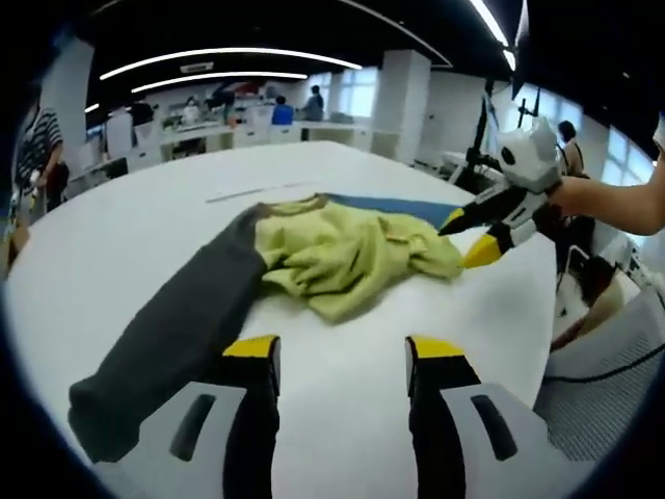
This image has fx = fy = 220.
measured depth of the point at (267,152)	79.0 cm.
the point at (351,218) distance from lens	28.8 cm.
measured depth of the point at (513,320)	20.2 cm.
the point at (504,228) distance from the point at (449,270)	9.1 cm.
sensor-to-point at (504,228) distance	18.7 cm.
